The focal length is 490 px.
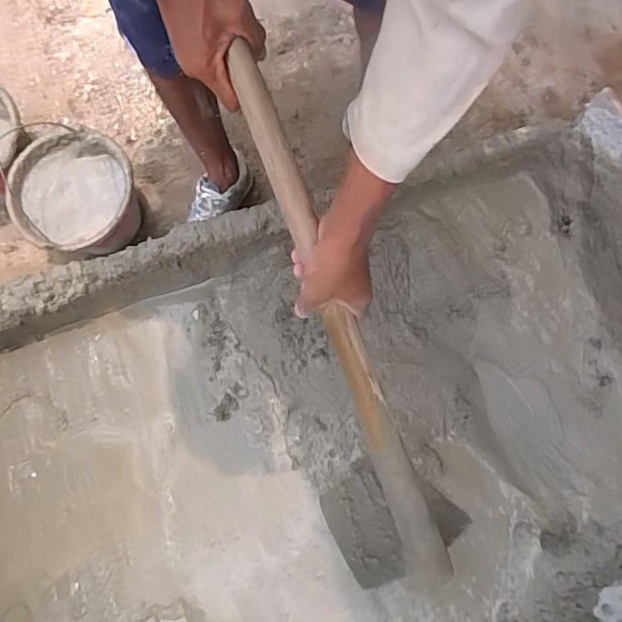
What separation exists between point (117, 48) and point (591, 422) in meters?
1.33

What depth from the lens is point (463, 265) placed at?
0.93 m

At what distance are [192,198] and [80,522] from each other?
27.48 inches

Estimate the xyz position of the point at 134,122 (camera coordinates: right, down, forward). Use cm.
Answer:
(-41.9, -44.5, 115.9)

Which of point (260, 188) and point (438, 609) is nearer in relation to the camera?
point (438, 609)

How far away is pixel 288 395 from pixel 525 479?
1.501ft

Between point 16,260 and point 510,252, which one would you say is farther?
point 16,260

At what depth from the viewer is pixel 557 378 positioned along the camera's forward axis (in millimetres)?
918

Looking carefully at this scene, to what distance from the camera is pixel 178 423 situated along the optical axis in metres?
0.91

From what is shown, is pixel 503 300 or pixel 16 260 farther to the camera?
pixel 16 260

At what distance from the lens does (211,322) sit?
923mm

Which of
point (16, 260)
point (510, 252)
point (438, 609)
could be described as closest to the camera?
point (438, 609)

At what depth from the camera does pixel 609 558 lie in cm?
83.9

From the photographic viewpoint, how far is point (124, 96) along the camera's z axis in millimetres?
1167

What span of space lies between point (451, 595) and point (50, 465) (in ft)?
2.49

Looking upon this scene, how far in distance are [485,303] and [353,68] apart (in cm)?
64.7

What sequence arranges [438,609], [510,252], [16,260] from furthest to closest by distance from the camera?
[16,260] → [510,252] → [438,609]

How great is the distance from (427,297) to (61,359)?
0.71m

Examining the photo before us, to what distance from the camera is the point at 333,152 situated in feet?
3.79

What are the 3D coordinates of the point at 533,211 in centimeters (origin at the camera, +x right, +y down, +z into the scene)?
(43.0, -19.2, 94.4)

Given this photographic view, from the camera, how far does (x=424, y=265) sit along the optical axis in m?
0.92

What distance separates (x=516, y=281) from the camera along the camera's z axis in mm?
933

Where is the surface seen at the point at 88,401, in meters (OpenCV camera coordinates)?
(-0.423, 0.173, 0.931)
